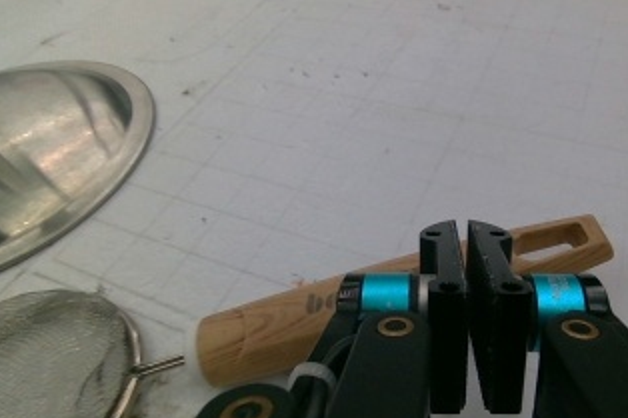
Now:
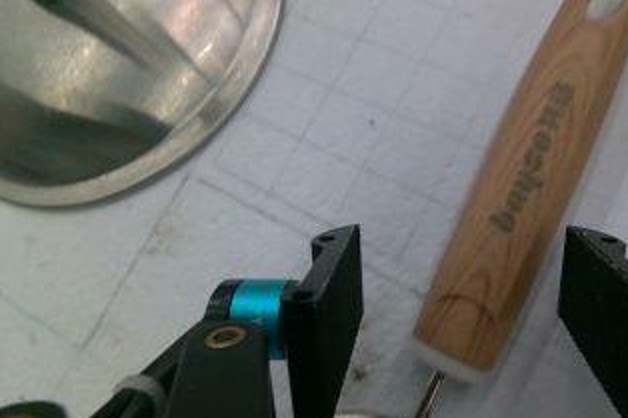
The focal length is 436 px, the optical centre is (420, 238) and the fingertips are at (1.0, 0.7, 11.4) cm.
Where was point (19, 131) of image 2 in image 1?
out of view
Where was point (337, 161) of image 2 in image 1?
[169, 249]
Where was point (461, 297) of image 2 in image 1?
[241, 318]
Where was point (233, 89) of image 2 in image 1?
[83, 203]
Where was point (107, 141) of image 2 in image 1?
out of view
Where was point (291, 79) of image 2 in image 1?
[142, 193]
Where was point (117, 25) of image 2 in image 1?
out of view
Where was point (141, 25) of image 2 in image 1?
[14, 160]
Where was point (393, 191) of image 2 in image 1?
[213, 267]
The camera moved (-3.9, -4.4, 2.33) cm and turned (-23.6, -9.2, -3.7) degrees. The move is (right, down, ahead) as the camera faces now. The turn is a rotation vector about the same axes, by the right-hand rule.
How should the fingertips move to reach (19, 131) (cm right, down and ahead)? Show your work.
Same point in image 1: out of view, so can't triangulate
Depth by eye ≈ 15.3 cm
Right of the camera = (x - centre x) × depth / focal length = (19 - 420) × 15.3 / 436 = -14.1 cm
Down from the camera = (y - centre y) × depth / focal length = (131 - 238) × 15.3 / 436 = -3.8 cm
From the fingertips = (right, down, depth) - fingertips = (-14.1, -3.8, 15.3) - (1.0, 0.7, 11.4) = (-15.1, -4.5, 3.9) cm
Between the fingers? no
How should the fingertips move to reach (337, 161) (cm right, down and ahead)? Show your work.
Same point in image 1: (169, 249)
Lens distortion: small
With the camera's turn undone = (169, 249) rotated by (23.6, 9.2, 3.7) degrees = (245, 52)
Shift in y = 52 - 161 = -109 px
Pixels from centre = 52 - 238 = -186 px
Depth = (focal length × move down - pixels from centre × move ahead) / shift = (436 × (-4.4) - (-186) × 2.33) / (-109) = (-1918.4 - (-433.38)) / (-109) = -1485.02 / (-109) = 13.6 cm
Right of the camera = (x - centre x) × depth / focal length = (337 - 420) × 13.6 / 436 = -2.6 cm
Down from the camera = (y - centre y) × depth / focal length = (161 - 238) × 13.6 / 436 = -2.4 cm
From the fingertips = (right, down, depth) - fingertips = (-2.6, -2.4, 13.6) - (1.0, 0.7, 11.4) = (-3.6, -3.1, 2.2) cm
Between the fingers? no
